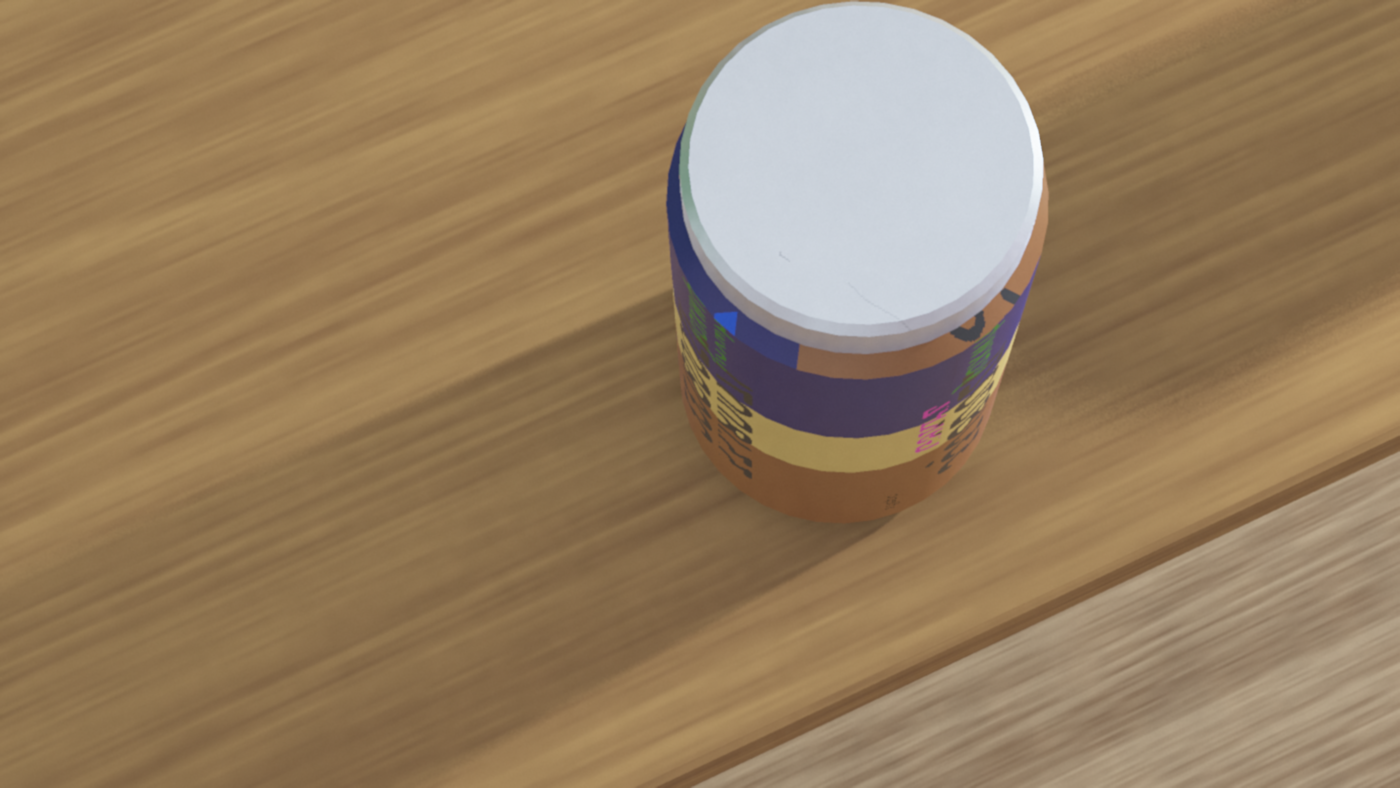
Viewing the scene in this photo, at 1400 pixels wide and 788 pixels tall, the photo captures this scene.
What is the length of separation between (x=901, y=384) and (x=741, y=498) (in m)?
0.124

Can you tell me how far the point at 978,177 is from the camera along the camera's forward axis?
0.518 meters

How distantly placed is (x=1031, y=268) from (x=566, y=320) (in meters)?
0.170

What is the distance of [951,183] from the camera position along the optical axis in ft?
1.698

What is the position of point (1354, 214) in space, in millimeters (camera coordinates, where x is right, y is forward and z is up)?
(178, 670, 49)

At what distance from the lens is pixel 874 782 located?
4.962 feet

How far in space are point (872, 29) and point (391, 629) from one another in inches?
8.36

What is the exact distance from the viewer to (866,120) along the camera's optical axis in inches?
20.56

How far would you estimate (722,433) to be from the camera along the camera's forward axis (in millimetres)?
608

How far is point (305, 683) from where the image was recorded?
24.99 inches

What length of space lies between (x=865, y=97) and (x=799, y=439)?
0.090 m

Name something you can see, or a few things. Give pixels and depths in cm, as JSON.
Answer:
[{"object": "jar", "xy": [851, 256], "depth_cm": 51.3}]

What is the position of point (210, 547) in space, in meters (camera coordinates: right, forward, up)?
(-0.128, 0.646, -0.040)

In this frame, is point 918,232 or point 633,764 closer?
point 918,232

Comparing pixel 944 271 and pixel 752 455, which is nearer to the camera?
pixel 944 271

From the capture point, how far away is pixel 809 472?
1.961 feet

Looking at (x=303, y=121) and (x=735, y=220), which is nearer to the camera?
(x=735, y=220)

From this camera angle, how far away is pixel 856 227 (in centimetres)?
51.5
